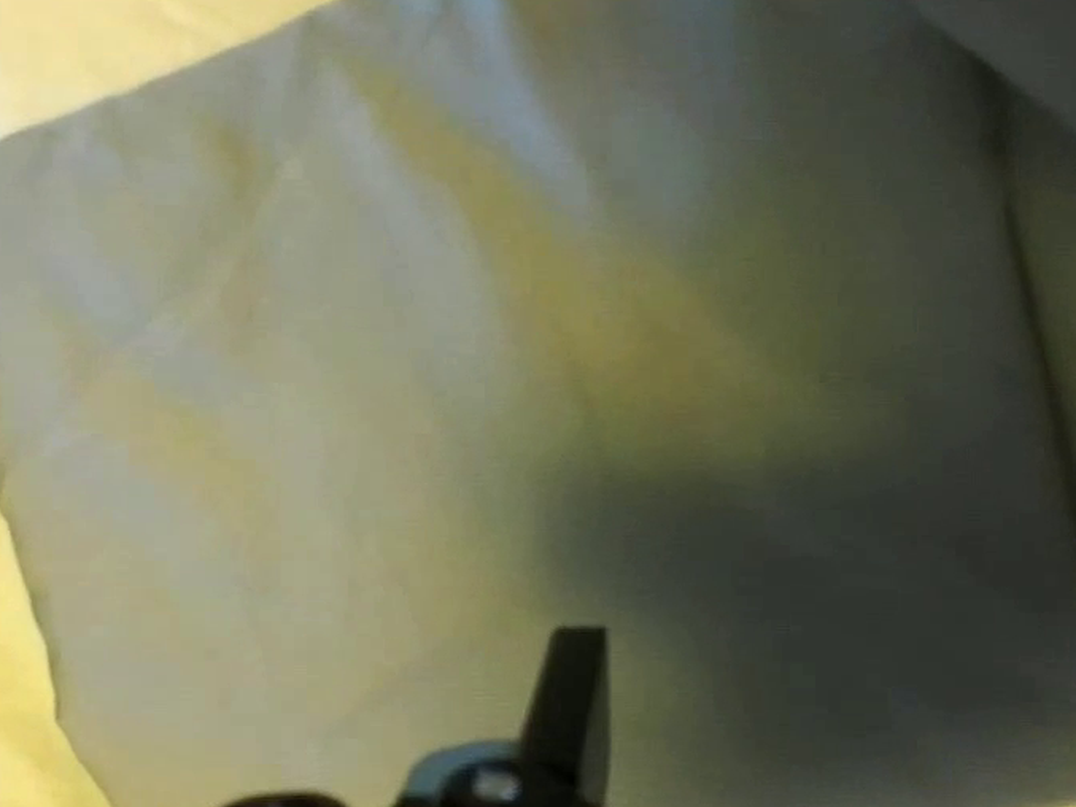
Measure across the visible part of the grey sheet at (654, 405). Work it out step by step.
Real size ≈ 21.8 cm
Endpoints: (14, 537), (1029, 329)
Size in pixels = √((1029 - 14)² + (537 - 329)²) = 1036 px
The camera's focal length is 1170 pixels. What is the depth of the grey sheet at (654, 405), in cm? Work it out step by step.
Distance from the camera = focal length · real size / size in pixels = 1170 · 21.8 / 1036 = 24.6 cm
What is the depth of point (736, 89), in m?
0.213
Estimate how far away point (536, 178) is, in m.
0.228
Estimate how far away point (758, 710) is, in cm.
23.1
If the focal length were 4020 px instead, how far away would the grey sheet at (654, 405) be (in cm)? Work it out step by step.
Distance from the camera = focal length · real size / size in pixels = 4020 · 21.8 / 1036 = 84.6 cm
